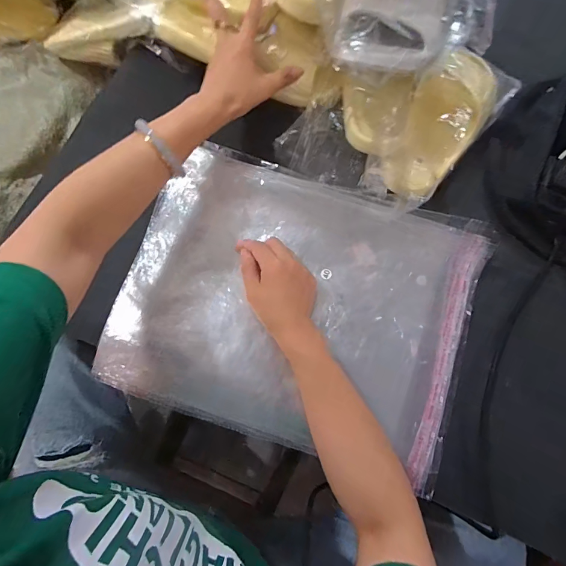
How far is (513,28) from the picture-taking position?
1.811 feet

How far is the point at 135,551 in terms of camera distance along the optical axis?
0.784 feet

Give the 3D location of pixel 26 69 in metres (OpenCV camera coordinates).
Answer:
(-0.431, -0.359, 0.585)

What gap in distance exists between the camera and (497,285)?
0.417m

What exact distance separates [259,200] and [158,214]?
126 millimetres

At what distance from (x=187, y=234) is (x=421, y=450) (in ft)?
1.198

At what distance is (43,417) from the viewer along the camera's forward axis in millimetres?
405

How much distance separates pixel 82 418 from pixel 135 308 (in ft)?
0.532

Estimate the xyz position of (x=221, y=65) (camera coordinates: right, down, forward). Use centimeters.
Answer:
(-6.9, -24.4, 39.2)

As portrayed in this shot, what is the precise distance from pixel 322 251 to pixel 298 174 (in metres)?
0.102

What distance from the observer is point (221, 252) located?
42.7cm

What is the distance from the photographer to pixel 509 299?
0.410 metres

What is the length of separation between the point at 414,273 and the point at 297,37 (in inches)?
12.93

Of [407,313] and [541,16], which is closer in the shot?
[407,313]

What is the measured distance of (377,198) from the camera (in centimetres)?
42.0

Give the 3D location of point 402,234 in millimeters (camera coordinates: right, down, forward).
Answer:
(142, -58, 415)

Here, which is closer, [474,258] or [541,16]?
[474,258]

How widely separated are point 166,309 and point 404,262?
0.287 metres

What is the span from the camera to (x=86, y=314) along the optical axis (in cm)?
43.0

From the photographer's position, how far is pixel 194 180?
43.8cm

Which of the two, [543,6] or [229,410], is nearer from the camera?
[229,410]
